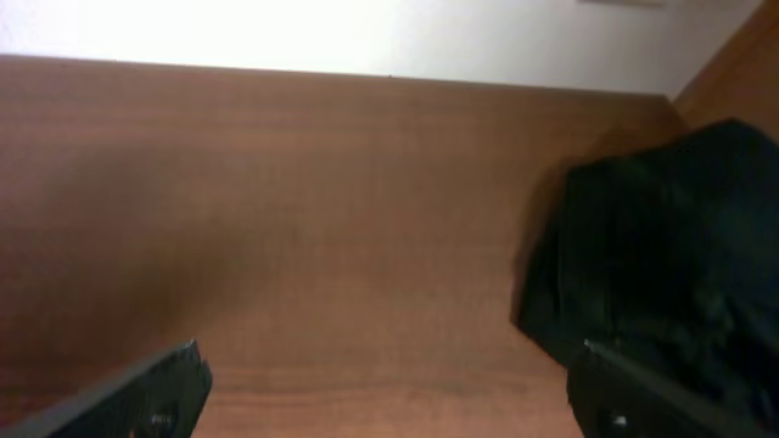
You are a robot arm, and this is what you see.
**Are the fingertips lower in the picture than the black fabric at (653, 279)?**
yes

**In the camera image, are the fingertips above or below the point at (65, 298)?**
below

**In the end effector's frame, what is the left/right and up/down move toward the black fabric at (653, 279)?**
21.1 centimeters to the right; 10.3 centimeters down

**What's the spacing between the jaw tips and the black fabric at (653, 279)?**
about 30.4 centimeters

